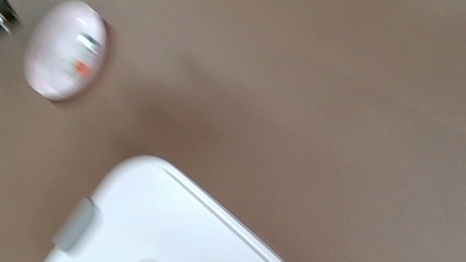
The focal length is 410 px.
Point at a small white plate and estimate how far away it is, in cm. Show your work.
Location: (67, 47)
Opposite edges: (39, 93), (94, 11)
Size in the image = sqrt((94 - 39)^2 + (93 - 11)^2) = 99 px
True size ≈ 18.2 cm
Depth = focal length * true size / size in the image = 410 * 18.2 / 99 = 75.4 cm
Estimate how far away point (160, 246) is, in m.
0.397
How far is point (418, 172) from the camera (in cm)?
43.8
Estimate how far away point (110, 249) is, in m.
0.428
